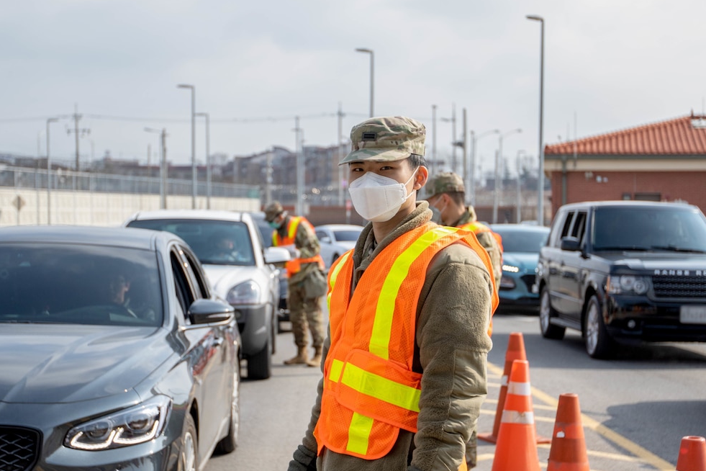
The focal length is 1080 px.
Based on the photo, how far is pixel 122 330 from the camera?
5.69 m

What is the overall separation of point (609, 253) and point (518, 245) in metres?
6.83

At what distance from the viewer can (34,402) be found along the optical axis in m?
4.47

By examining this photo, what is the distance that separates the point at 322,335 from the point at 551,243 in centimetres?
485

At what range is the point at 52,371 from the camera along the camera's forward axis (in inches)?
188

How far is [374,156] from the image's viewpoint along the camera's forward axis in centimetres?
313

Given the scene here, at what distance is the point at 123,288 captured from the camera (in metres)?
6.15

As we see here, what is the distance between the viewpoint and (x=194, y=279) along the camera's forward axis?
7229 millimetres

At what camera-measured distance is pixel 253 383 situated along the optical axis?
11.1 metres

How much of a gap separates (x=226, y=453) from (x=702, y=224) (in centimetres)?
865

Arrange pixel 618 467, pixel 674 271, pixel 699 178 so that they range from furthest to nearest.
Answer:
1. pixel 699 178
2. pixel 674 271
3. pixel 618 467

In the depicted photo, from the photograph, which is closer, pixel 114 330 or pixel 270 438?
pixel 114 330

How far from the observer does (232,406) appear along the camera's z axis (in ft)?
24.4

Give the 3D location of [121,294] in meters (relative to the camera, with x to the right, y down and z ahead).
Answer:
(-1.31, 0.33, 6.12)

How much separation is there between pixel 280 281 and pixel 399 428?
13895 millimetres

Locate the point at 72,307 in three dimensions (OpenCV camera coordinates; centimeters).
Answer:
(-155, 40, 596)

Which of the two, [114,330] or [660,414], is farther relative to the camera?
[660,414]

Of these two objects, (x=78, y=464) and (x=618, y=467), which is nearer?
(x=78, y=464)

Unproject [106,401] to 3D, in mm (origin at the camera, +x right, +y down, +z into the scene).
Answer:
(-1054, 708, 4597)

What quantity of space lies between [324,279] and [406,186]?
8.80 meters

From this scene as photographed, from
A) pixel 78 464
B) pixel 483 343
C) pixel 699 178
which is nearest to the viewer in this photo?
pixel 483 343

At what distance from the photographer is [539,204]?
125 ft

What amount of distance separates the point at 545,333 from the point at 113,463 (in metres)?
12.1
